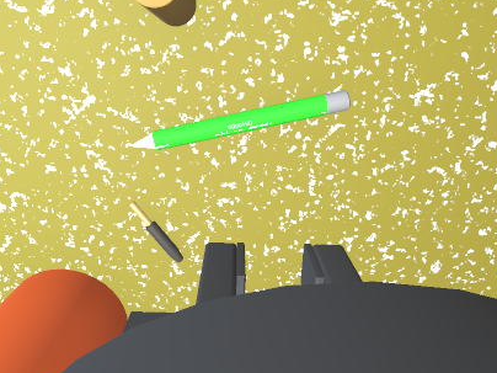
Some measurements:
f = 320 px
Quick one: gripper-relative move to the point at 477,271, all three components? right 5.8 in, down 3.1 in, forward 4.2 in
What's the distance from the claw tips to the plug? 4.9 in
right shift needed to reach the point at 85,37? no
Does the hand's line of travel pass the marker at a distance of 1.3 in or less? yes
